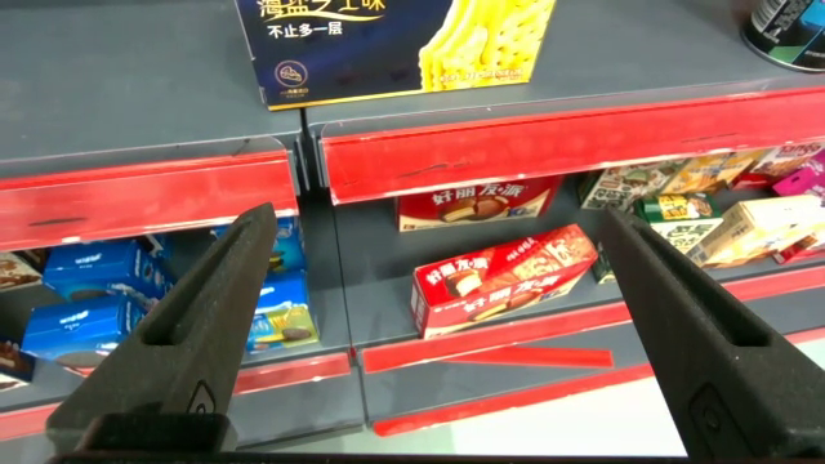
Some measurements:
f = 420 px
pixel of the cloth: Not in the image.
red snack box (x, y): (x=502, y=279)
